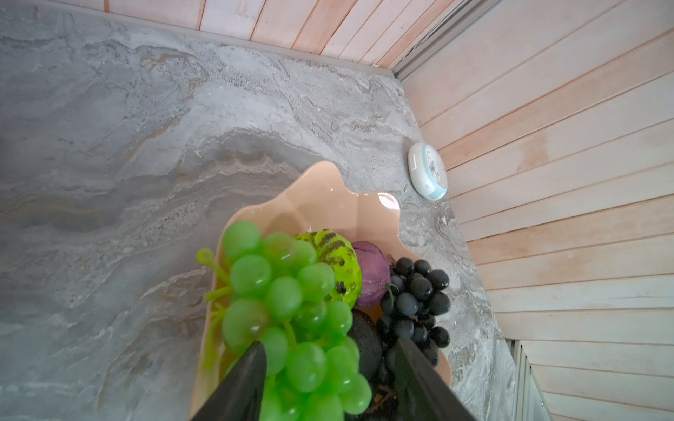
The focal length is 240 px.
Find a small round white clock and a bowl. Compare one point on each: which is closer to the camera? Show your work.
Small round white clock: pixel (427, 165), depth ≈ 42.8 cm
Bowl: pixel (317, 205), depth ≈ 21.2 cm
Comparison: 21.2 < 42.8
Closer to the camera: bowl
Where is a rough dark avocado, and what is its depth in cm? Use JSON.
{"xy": [363, 329], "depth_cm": 19.4}
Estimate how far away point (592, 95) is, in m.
0.428
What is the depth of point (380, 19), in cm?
39.9
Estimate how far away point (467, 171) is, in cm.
58.8
